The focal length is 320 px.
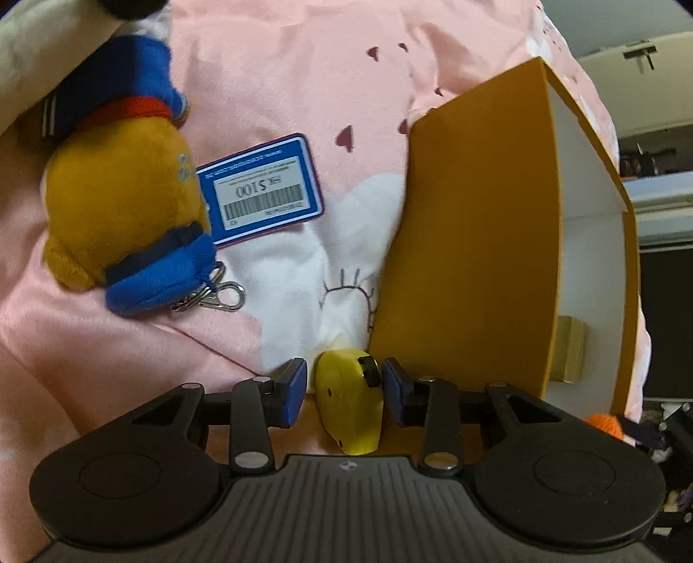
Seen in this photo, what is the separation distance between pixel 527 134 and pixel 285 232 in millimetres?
131

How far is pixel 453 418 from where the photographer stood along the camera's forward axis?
0.257ft

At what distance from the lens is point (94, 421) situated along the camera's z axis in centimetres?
9.3

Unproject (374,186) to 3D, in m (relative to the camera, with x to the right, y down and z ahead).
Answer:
(0.014, -0.057, 0.170)

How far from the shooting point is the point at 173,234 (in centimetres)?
10.0

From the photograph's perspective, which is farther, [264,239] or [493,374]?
[264,239]

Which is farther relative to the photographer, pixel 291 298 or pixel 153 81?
pixel 291 298

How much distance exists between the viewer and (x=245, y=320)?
14.3cm

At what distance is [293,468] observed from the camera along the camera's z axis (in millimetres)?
60

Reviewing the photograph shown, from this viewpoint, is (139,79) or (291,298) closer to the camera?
(139,79)

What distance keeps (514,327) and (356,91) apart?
0.15m

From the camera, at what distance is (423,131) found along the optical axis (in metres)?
0.21

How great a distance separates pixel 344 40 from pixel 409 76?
0.200 ft

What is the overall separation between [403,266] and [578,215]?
25.1cm

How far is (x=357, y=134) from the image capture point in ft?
0.53

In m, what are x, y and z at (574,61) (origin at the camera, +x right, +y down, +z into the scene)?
(0.794, -0.806, 0.702)

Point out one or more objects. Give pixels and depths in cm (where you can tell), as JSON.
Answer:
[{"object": "plush keychain", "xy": [126, 204], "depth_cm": 8.4}, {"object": "bed", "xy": [282, 78], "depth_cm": 13.5}, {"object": "yellow tape measure", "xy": [349, 403], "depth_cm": 14.3}, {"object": "white plush", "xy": [39, 52]}]

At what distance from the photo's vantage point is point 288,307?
0.15 meters
